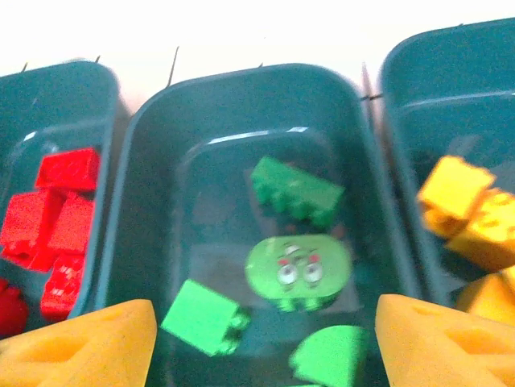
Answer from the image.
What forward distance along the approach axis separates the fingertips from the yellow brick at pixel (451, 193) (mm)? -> approx. 112 mm
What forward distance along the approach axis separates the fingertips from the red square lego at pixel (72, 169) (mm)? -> approx. 185 mm
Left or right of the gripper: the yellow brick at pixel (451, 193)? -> right
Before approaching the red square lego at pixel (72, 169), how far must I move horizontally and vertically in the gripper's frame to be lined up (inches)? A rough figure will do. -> 6 in to the left / 1 in down
